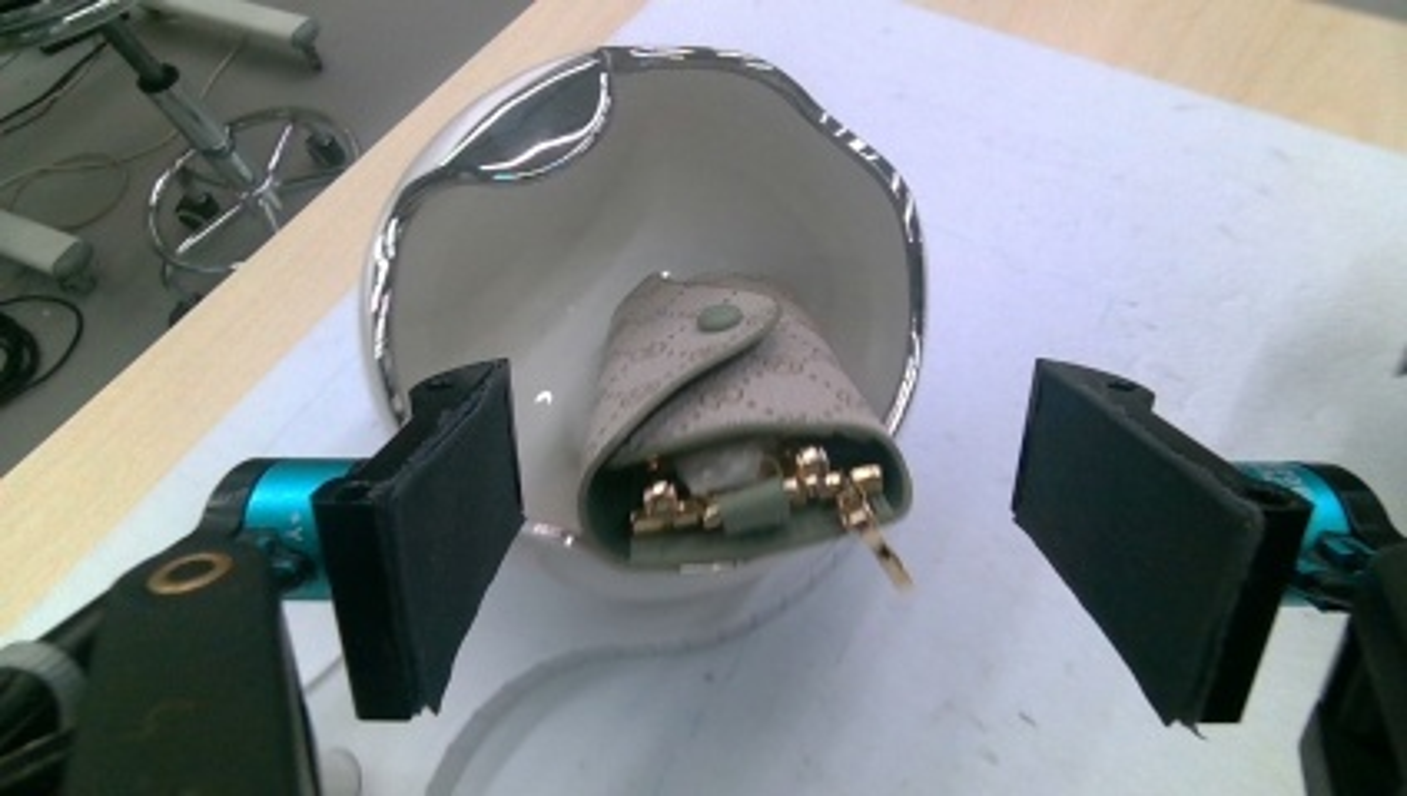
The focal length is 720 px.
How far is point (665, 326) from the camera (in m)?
0.16
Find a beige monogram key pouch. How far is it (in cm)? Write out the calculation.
Pixel: (744, 462)
Edges: (594, 415), (885, 433)
Span in pixels = sqrt((885 - 594)^2 + (433 - 415)^2) = 292 px
Actual span ≈ 5.6 cm
Distance = focal length * actual span / span in pixels = 720 * 5.6 / 292 = 13.8 cm
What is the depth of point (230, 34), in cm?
136.4
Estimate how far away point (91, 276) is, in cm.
115.4
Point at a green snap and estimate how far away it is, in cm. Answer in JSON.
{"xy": [721, 316], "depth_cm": 15.2}
